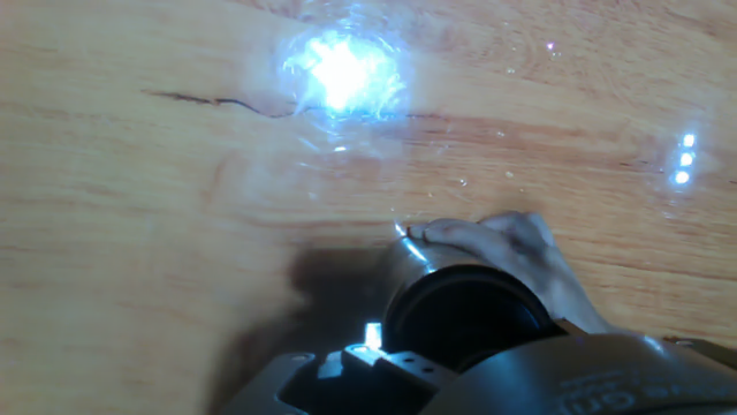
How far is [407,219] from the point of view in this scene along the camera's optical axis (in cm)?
31.1

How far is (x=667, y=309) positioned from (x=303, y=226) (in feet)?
0.770

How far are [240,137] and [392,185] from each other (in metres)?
0.092

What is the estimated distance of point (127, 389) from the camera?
12.08 inches

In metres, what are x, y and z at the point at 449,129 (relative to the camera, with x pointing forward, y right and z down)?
(0.308, 0.044, -0.047)

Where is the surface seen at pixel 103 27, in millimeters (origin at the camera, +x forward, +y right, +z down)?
(286, -149, -100)

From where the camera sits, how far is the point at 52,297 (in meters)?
0.298

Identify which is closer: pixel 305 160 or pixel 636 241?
pixel 305 160

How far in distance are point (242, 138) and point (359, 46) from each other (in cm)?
8.6

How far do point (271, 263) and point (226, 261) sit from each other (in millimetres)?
26

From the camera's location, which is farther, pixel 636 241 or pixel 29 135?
pixel 636 241

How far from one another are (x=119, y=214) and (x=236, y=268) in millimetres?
72

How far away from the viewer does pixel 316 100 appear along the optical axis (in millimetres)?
300

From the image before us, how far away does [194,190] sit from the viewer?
29.9cm

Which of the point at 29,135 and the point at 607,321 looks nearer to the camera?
the point at 29,135

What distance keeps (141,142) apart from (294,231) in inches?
3.88

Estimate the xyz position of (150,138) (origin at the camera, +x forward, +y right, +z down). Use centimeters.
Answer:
(29.4, -12.7, -4.0)

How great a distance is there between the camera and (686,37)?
1.031 feet

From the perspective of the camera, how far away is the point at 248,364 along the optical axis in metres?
0.312

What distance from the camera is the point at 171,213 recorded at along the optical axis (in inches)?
11.77

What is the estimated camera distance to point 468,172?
31.1 cm
